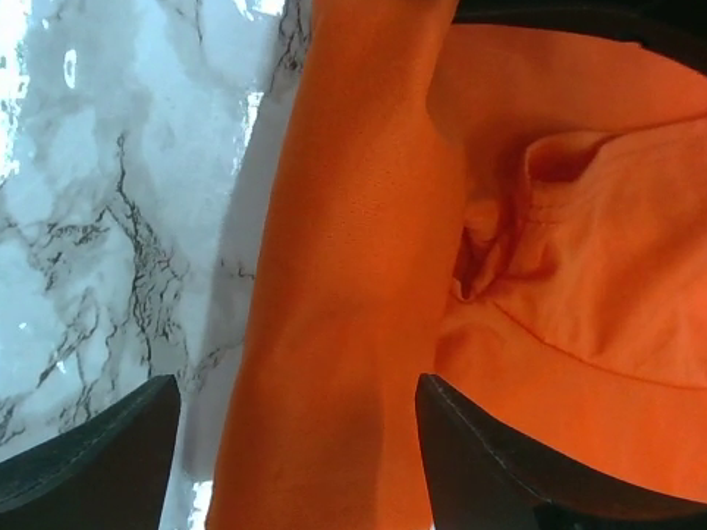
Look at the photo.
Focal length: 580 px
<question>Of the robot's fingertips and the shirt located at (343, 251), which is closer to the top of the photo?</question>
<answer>the shirt located at (343, 251)</answer>
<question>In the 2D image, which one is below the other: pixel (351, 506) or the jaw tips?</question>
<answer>pixel (351, 506)</answer>
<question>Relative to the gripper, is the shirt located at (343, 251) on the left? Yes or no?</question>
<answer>no</answer>
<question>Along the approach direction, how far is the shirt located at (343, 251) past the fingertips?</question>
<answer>approx. 0.029 meters</answer>
